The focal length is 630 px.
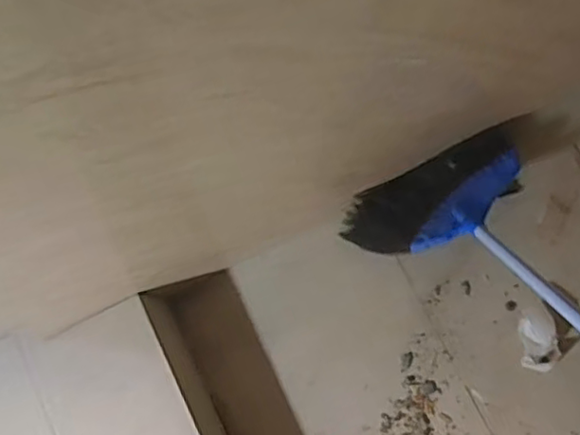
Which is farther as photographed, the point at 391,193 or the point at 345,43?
the point at 391,193

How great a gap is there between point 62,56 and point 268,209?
625mm

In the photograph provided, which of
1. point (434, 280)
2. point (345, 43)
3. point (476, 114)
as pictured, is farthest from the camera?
point (434, 280)

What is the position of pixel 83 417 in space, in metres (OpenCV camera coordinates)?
(-0.307, 0.302, 0.987)

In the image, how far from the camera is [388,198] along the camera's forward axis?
3.541 feet

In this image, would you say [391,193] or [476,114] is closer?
[476,114]

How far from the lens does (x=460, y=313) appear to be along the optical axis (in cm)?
104.4

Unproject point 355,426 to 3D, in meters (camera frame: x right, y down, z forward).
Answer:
(0.110, 0.348, 1.031)

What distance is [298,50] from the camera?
23.35 inches

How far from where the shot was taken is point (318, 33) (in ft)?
1.881

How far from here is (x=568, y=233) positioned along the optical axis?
3.427ft

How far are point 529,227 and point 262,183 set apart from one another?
466mm

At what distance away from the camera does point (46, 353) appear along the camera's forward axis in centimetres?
100.3

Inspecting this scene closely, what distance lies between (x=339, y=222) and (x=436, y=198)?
17.4cm

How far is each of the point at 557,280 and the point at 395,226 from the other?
0.293 meters

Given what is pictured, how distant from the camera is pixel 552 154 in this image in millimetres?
1069

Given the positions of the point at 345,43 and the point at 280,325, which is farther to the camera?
the point at 280,325

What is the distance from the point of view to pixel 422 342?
3.444 ft

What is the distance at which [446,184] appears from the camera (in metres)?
1.069

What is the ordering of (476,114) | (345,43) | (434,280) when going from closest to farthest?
(345,43)
(476,114)
(434,280)

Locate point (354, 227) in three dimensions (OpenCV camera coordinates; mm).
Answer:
(113, 18, 1081)

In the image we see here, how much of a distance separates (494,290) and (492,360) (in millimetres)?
117

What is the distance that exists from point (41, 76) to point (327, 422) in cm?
76.1
